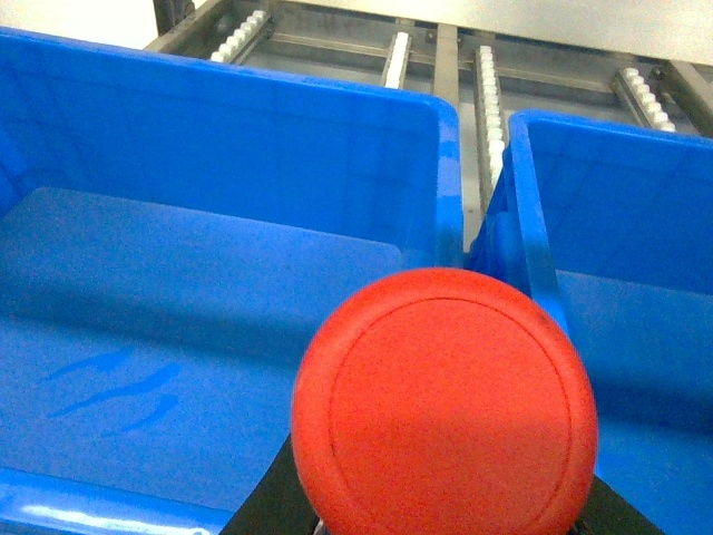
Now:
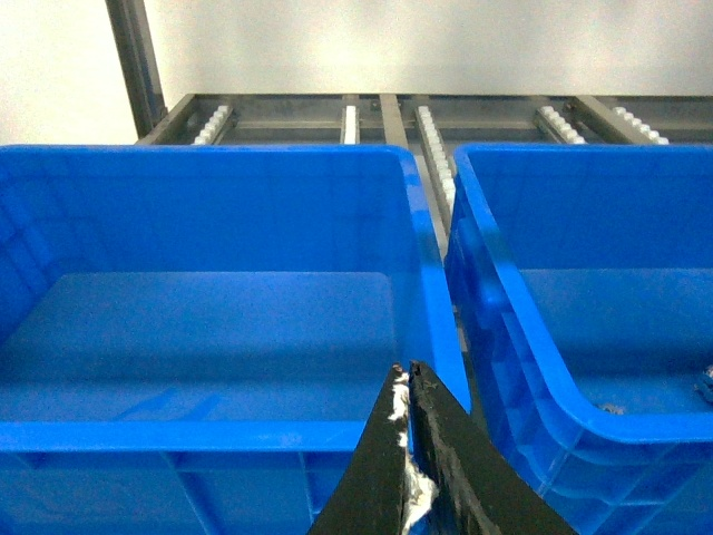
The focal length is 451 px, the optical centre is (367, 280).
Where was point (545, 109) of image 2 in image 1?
[628, 72]
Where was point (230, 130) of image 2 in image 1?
[262, 42]
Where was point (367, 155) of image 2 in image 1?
[399, 104]
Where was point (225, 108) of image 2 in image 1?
[261, 14]
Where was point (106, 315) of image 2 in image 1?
[75, 244]
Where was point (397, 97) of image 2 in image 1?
[457, 30]
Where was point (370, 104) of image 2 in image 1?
[425, 34]
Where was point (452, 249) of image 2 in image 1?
[484, 237]
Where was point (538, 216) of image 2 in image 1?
[597, 213]
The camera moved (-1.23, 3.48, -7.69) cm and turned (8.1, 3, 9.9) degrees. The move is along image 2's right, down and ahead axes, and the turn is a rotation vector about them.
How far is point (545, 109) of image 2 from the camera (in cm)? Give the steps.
Same point in image 1: (628, 72)
Lens distortion: small
Corrected for the turn = (628, 72) rotated by (-8.1, -3, -9.9) degrees = (553, 113)
Disparity in x = 553 − 545 = 8 px, too small to triangulate
Estimated depth ≈ 100.6 cm
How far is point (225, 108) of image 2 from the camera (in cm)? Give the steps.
Same point in image 1: (261, 14)
Lens distortion: small
Corrected for the turn = (261, 14) rotated by (-8.1, -3, -9.9) degrees = (207, 113)
Disparity in x = 207 − 225 = -18 px
Pixels from centre = 207 − 367 = -160 px
Depth = (focal length × move right − pixels from centre × move ahead) / disparity = (451 × (-1.23) − (-160) × (-7.69)) / (-18) = (-554.73 − 1230.4) / (-18) = -1785.13 / (-18) = 99.2 cm
